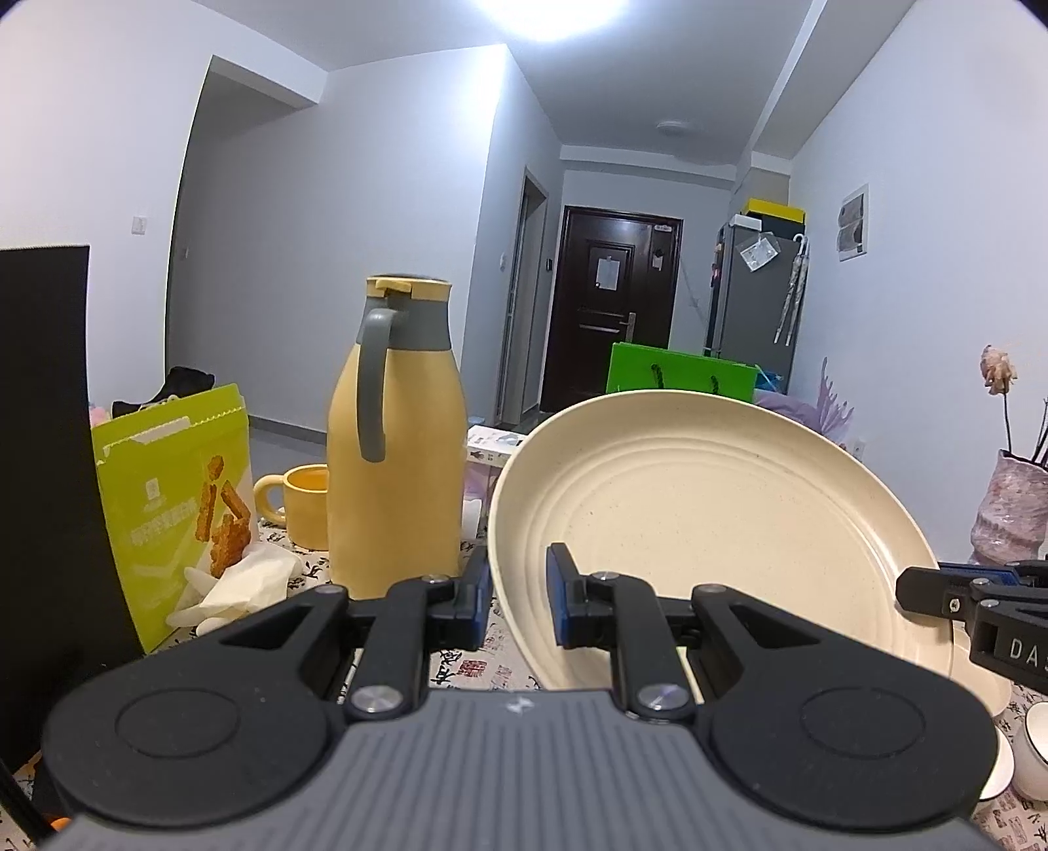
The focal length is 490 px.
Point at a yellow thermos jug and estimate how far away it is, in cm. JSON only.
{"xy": [393, 446], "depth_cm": 41.6}
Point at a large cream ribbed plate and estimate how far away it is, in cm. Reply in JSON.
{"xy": [708, 524], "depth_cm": 19.7}
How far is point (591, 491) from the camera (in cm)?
20.4
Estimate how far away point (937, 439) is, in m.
1.125
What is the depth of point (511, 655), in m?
0.415
